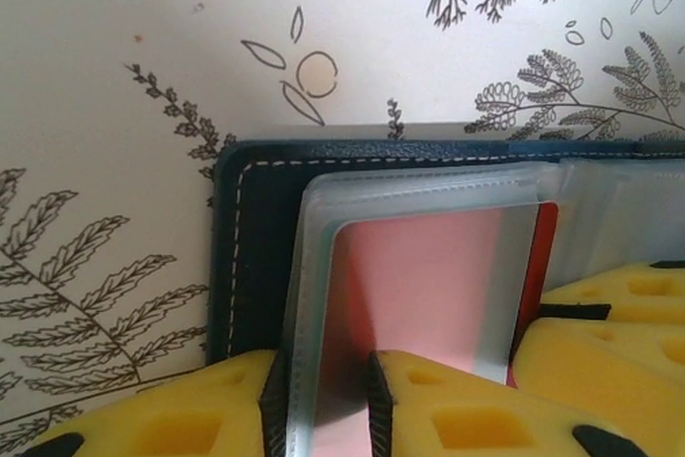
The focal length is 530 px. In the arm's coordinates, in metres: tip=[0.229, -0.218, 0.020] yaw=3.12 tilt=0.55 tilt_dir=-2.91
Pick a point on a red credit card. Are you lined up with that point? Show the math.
Red credit card: at (449, 275)
Where the gripper would land: (328, 373)
Error right in the image ~ 0.025 m
Error up in the image ~ 0.014 m
Image right, in the arm's axes = (cos(yaw), sin(yaw)) = (cos(3.12), sin(3.12)) = (-1.000, 0.022)
Image up, in the arm's axes = (-sin(yaw), cos(yaw)) = (-0.022, -1.000)
Move = error right * image right + error up * image up = 0.025 * (-1.000, 0.022) + 0.014 * (-0.022, -1.000) = (-0.025, -0.013) m
Target = tip + move = (0.229, -0.218) + (-0.025, -0.013) = (0.204, -0.231) m
Distance to move = sqrt((-0.025)**2 + (-0.013)**2) = 0.028 m
Lined up (within 0.02 m)? 0.028 >= 0.02, so no
